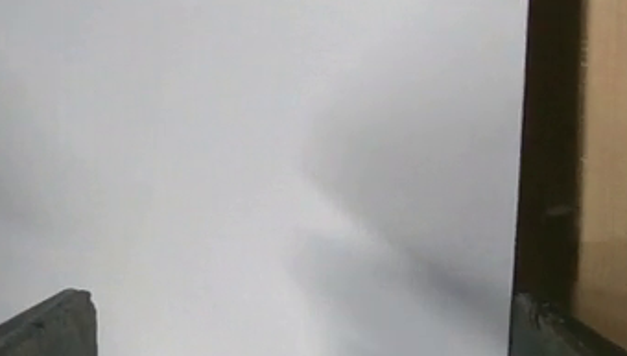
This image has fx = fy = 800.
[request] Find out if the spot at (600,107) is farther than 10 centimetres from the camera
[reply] yep
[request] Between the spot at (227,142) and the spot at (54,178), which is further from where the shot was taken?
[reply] the spot at (54,178)
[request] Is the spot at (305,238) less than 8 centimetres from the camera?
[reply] nope
